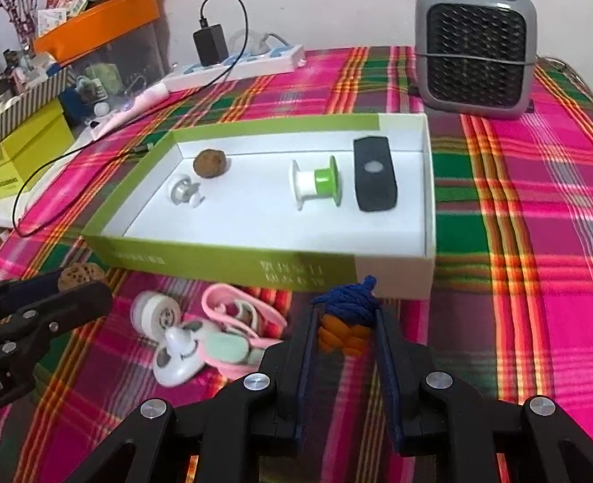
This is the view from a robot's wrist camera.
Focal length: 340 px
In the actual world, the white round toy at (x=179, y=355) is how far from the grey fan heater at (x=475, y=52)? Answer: 12.5 in
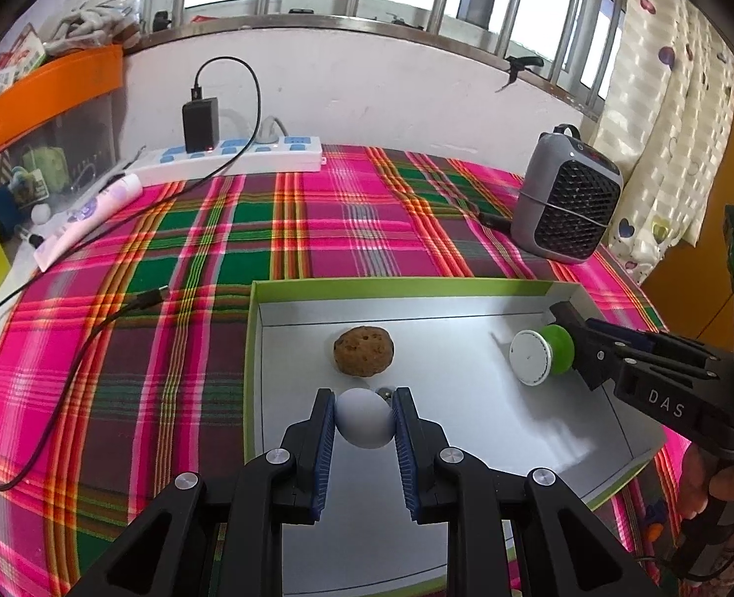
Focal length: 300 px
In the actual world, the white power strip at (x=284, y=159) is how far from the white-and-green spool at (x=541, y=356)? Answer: 12.5 in
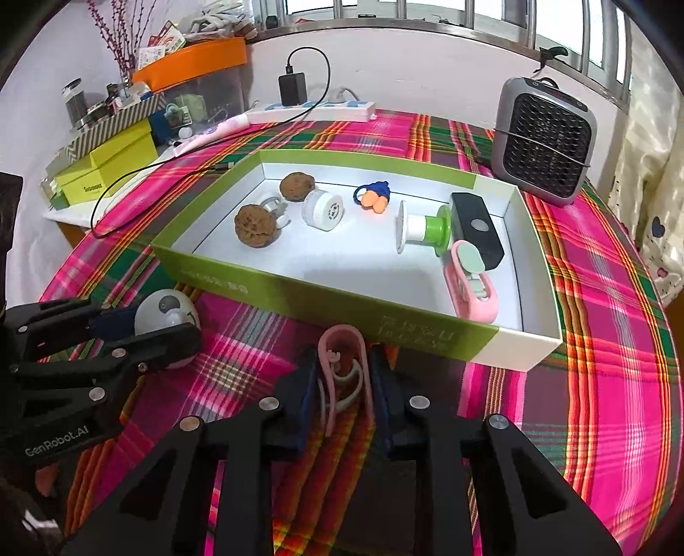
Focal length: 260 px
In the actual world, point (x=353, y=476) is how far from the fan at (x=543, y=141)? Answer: 12.4 in
